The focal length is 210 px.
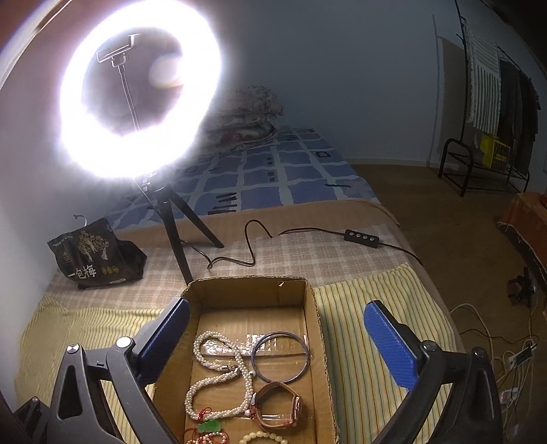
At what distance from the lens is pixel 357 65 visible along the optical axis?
1045mm

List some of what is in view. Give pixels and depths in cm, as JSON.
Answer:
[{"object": "black tripod", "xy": [173, 233], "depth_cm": 32.3}]

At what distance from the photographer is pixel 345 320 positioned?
268mm

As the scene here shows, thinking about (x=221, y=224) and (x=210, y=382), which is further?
(x=221, y=224)

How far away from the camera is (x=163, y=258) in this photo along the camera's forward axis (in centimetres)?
41.1

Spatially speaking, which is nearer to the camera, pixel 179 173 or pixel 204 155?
pixel 179 173

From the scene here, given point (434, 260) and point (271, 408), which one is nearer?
point (271, 408)

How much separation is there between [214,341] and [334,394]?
171 millimetres

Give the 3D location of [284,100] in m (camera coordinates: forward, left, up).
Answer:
(1.241, -0.061, 0.956)

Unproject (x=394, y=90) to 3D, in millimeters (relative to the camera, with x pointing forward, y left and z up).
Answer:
(1142, -929, 1149)

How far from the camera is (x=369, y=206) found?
0.492 m

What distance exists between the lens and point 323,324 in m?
0.269

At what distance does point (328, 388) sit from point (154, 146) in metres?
0.356

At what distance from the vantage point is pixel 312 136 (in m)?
1.128

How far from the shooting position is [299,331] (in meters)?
0.262

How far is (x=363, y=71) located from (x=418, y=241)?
1.249 metres

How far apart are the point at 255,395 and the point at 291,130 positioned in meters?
1.419

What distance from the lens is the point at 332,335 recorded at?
0.832 feet
